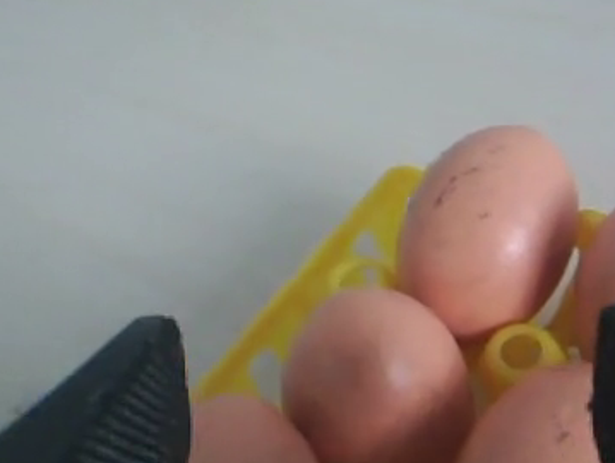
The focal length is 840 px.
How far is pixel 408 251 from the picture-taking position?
0.20 metres

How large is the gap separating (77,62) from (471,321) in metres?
0.29

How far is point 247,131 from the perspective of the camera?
349 mm

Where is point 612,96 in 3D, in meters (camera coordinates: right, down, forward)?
(0.113, -0.049, 0.303)

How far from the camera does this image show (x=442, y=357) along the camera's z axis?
0.18 metres

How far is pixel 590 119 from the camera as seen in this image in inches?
11.78

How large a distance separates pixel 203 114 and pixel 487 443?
0.793 feet

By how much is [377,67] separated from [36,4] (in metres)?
0.22

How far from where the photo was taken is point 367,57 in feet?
1.19

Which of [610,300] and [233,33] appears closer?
[610,300]

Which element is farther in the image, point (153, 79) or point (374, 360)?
point (153, 79)

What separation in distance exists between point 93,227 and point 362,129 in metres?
0.11

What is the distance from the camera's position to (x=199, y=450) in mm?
167

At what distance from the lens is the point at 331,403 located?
176mm

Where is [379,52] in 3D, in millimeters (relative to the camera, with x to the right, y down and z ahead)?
(31, -78, 360)

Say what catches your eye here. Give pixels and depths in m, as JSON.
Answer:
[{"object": "tray", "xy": [348, 256], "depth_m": 0.245}]

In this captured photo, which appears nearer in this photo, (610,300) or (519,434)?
(519,434)

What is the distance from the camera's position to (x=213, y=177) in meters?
0.34
